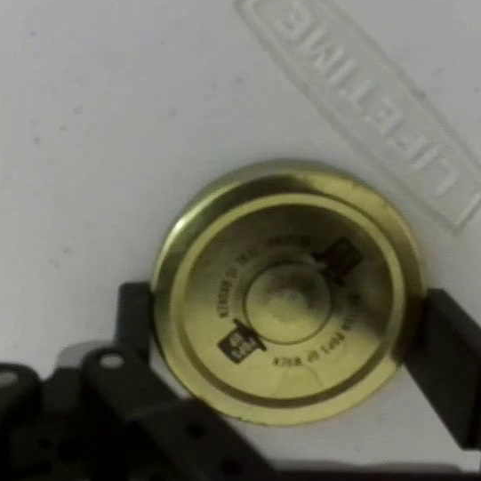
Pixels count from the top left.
Prompt: Jaw opening for the round gold lid at (288, 284)?
[A] 43 mm
[B] 62 mm
Response: B

Prompt: Find the distance between the round gold lid at (288, 284) and the camera.
[A] 35 mm
[B] 73 mm
[C] 16 mm
[D] 153 mm
Response: D

